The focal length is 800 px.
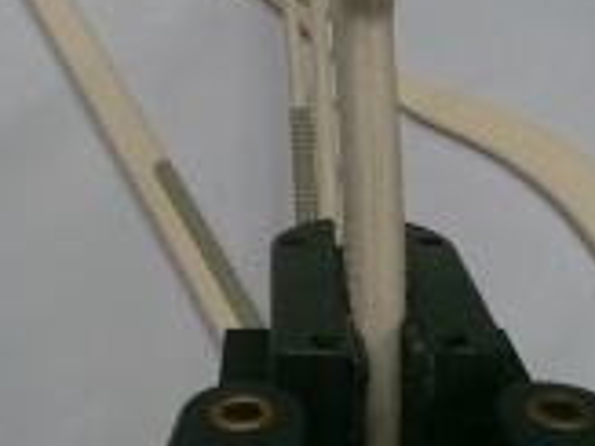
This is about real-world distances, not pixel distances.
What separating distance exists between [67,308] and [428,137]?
118 millimetres

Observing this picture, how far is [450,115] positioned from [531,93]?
0.03m

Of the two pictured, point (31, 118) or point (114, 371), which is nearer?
point (114, 371)

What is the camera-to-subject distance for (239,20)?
10.41 inches

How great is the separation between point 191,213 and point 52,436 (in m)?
0.07

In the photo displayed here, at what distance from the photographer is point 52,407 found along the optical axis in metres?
0.20

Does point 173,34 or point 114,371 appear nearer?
point 114,371

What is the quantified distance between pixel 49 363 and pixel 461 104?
0.474ft

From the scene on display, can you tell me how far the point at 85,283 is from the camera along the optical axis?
214 millimetres

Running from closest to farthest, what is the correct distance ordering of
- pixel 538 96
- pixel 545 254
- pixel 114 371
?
1. pixel 114 371
2. pixel 545 254
3. pixel 538 96

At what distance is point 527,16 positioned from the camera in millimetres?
273

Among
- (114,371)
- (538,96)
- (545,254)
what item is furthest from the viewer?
(538,96)

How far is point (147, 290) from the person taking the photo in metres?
0.21

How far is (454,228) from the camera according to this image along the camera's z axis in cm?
23.0

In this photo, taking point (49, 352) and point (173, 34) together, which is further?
point (173, 34)

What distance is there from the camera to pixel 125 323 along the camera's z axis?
8.23 inches

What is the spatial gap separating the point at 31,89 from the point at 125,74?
0.03m

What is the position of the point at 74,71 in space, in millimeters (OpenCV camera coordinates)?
(-70, -48, 249)

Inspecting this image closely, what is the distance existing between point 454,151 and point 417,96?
2.2 cm

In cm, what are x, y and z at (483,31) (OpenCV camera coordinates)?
(6.2, -6.4, 26.8)

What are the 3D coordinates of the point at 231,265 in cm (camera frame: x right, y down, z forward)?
(-1.8, 1.2, 21.9)

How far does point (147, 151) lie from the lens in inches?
9.27

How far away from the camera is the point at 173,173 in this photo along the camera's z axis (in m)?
0.23
